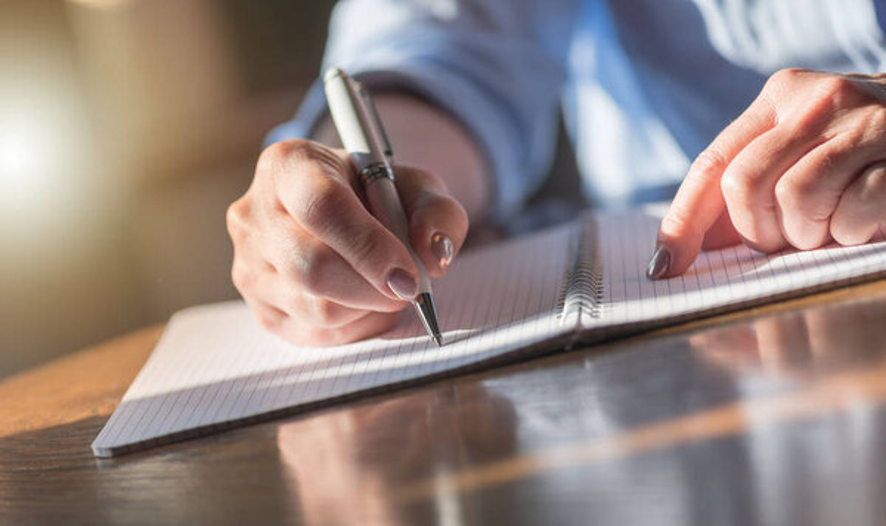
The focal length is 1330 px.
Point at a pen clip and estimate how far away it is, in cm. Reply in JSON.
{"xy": [375, 121], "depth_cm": 54.0}
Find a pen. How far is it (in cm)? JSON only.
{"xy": [377, 175], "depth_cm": 49.3}
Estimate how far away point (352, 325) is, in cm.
48.0
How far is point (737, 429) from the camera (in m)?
0.343
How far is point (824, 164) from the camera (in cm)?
42.8
